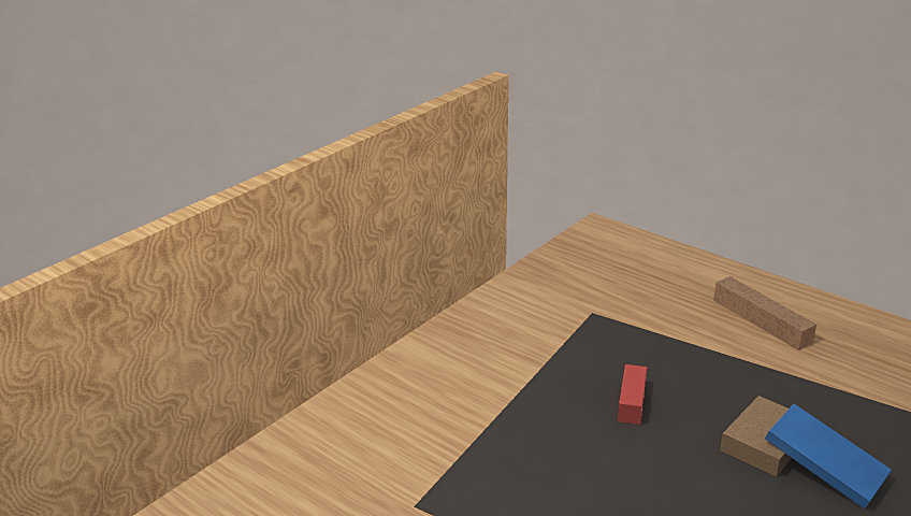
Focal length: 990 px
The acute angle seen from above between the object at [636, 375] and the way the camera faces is 14°.
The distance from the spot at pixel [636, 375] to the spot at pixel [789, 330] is 6.9 inches.
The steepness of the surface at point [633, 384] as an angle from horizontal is 0°.
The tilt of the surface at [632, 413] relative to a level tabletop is 90°.
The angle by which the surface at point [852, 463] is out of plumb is 75°.
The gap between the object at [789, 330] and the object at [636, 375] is 6.2 inches.
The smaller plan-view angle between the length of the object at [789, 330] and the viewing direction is 33°.
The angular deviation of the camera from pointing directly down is 60°.
